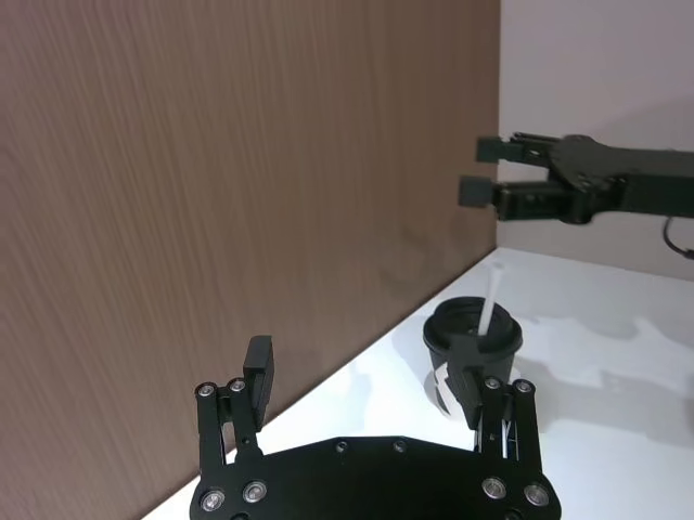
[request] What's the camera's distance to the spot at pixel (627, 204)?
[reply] ~24.8 centimeters
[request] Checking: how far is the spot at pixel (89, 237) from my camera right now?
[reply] ~29.3 centimeters
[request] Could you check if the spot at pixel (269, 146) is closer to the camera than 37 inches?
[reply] yes
